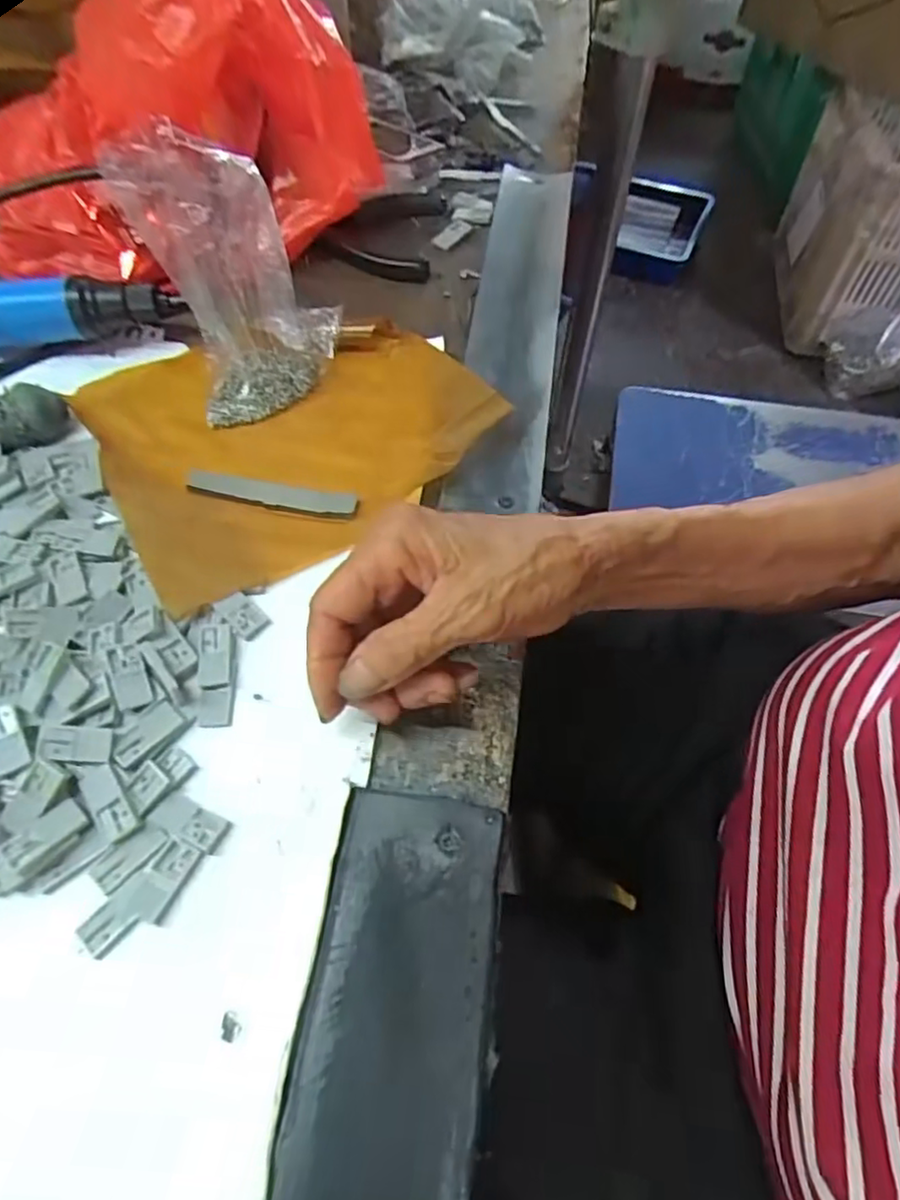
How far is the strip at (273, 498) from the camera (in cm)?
34.0
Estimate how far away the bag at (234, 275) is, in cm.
34.7
